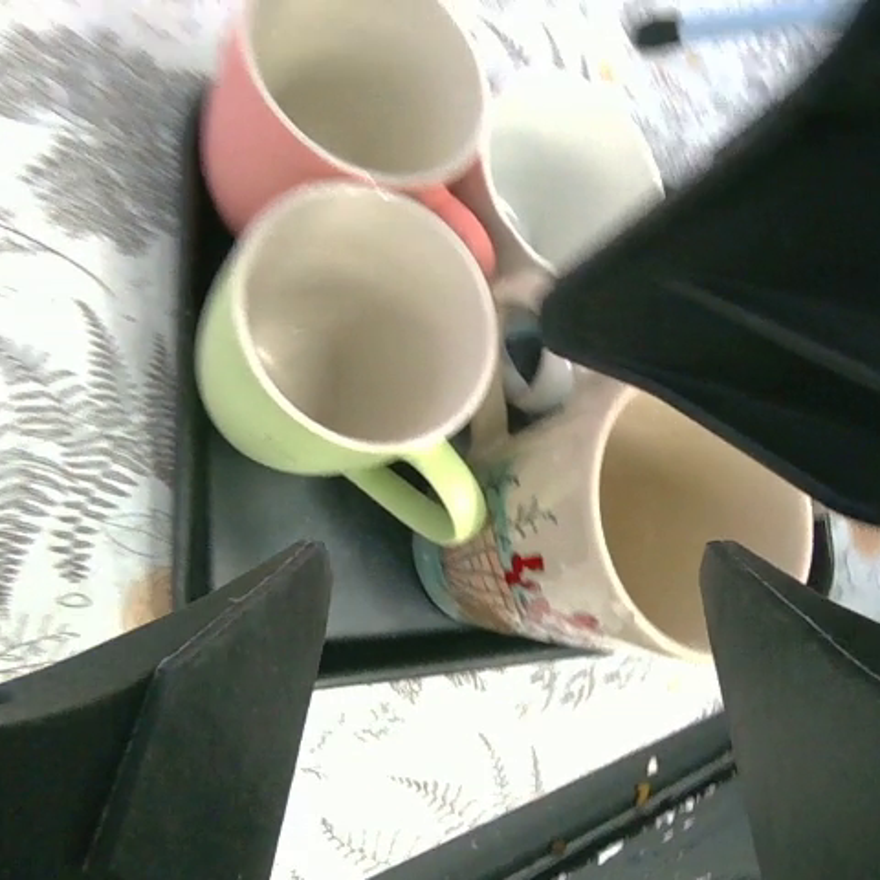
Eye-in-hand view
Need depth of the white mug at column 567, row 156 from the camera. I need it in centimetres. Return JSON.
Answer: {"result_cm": 35}
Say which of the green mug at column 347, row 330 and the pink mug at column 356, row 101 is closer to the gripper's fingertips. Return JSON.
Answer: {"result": "green mug"}
